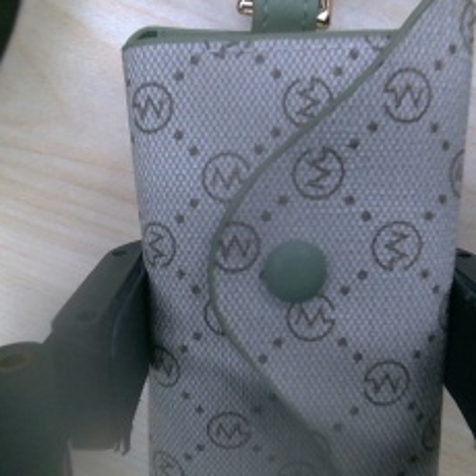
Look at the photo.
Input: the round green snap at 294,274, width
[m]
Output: 0.010 meters
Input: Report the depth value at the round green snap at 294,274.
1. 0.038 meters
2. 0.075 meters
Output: 2. 0.075 meters
